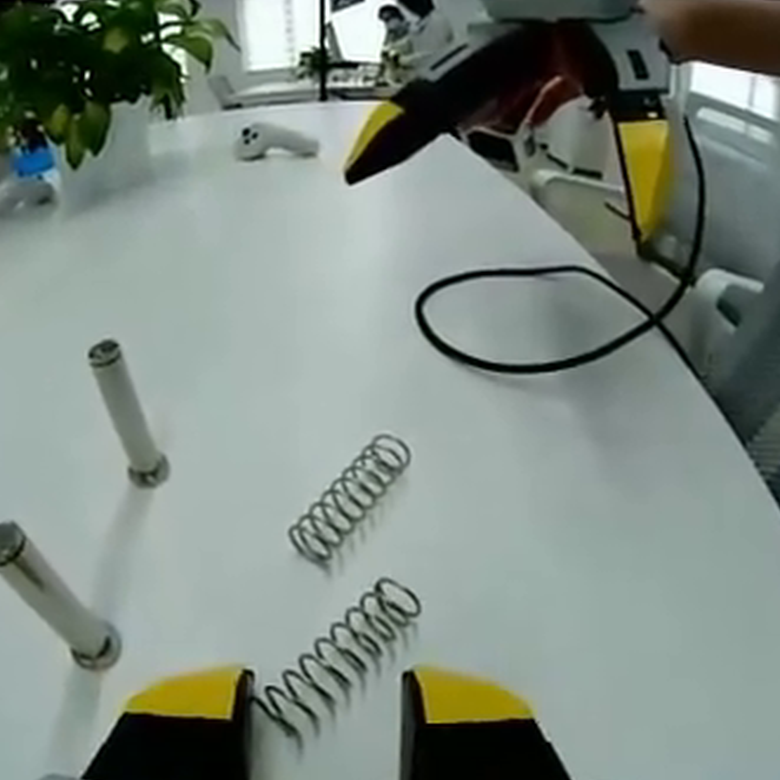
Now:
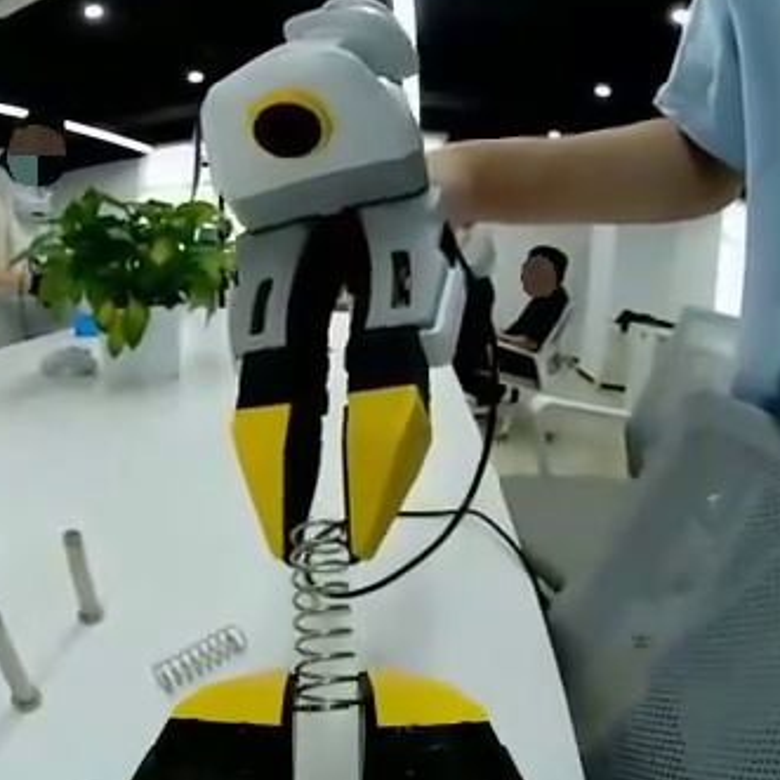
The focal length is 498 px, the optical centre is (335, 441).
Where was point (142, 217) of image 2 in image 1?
[88, 14]
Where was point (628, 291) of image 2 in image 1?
hidden
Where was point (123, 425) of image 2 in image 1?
[105, 233]
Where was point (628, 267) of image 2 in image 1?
hidden
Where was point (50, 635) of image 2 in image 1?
[95, 518]
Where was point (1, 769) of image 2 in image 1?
out of view
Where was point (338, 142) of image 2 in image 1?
moved
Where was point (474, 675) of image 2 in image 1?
[674, 460]
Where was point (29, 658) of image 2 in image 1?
[75, 567]
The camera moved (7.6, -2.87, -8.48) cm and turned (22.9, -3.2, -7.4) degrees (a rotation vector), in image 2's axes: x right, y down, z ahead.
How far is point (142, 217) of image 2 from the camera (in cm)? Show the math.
In image 1: (88, 14)
Lens distortion: too large to triangulate
Depth by eye: about 68.3 cm
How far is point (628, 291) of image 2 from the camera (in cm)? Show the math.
In image 1: hidden, so can't triangulate
Depth by eye: about 382.5 cm
